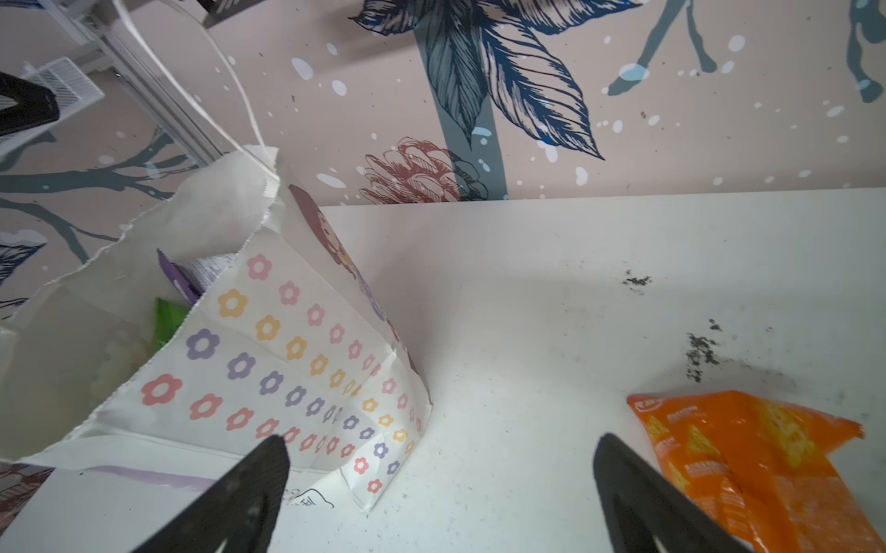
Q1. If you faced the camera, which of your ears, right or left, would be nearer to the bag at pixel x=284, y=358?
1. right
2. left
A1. 1

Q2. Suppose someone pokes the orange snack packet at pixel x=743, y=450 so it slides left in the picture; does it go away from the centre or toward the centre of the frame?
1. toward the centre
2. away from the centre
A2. 1

